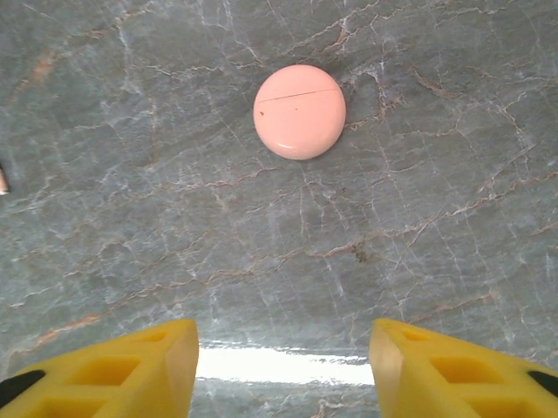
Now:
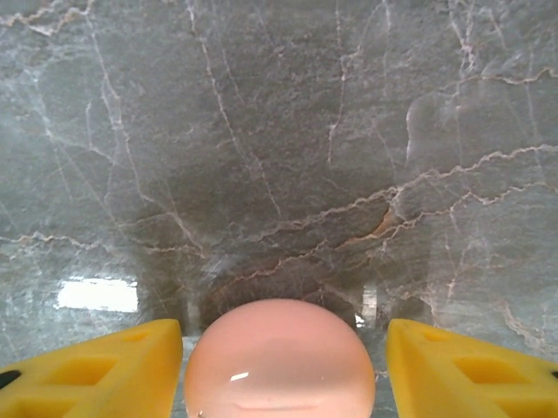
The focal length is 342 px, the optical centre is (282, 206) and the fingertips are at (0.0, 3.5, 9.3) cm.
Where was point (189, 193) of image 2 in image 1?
[255, 37]
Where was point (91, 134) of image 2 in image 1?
[218, 19]
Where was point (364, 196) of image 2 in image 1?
[329, 25]
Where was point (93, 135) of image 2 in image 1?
[219, 19]
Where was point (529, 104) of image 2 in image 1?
out of view
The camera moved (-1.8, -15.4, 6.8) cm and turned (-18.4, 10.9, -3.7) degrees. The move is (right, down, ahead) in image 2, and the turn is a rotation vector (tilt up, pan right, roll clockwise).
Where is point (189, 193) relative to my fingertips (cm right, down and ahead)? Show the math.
Match in image 1: (255, 37)
Lens distortion: small
With the camera's turn undone = (255, 37) rotated by (18.4, -10.9, 3.7) degrees = (189, -148)
Parallax in y = -148 - 193 = -341 px
Pixels from centre = -148 - 206 = -354 px
Depth = (focal length × move down - pixels from centre × move ahead) / parallax = (342 × (-15.4) - (-354) × 6.8) / (-341) = (-5266.8 - (-2407.2)) / (-341) = -2859.6 / (-341) = 8.4 cm
Right of the camera = (x - centre x) × depth / focal length = (189 - 282) × 8.4 / 342 = -2.3 cm
Down from the camera = (y - centre y) × depth / focal length = (193 - 206) × 8.4 / 342 = -0.3 cm
From the fingertips = (right, down, depth) - fingertips = (-2.3, -0.3, 8.4) - (0.0, 3.5, 9.3) = (-2.3, -3.8, -0.9) cm
Between the fingers? no
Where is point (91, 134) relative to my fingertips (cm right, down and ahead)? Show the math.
Match in image 1: (218, 19)
Lens distortion: small
With the camera's turn undone = (218, 19) rotated by (18.4, -10.9, 3.7) degrees = (137, -191)
Parallax in y = -191 - 134 = -325 px
Pixels from centre = -191 - 206 = -397 px
Depth = (focal length × move down - pixels from centre × move ahead) / parallax = (342 × (-15.4) - (-397) × 6.8) / (-325) = (-5266.8 - (-2699.6)) / (-325) = -2567.2 / (-325) = 7.9 cm
Right of the camera = (x - centre x) × depth / focal length = (91 - 282) × 7.9 / 342 = -4.4 cm
Down from the camera = (y - centre y) × depth / focal length = (134 - 206) × 7.9 / 342 = -1.7 cm
From the fingertips = (right, down, depth) - fingertips = (-4.4, -1.7, 7.9) - (0.0, 3.5, 9.3) = (-4.4, -5.2, -1.4) cm
Between the fingers? no
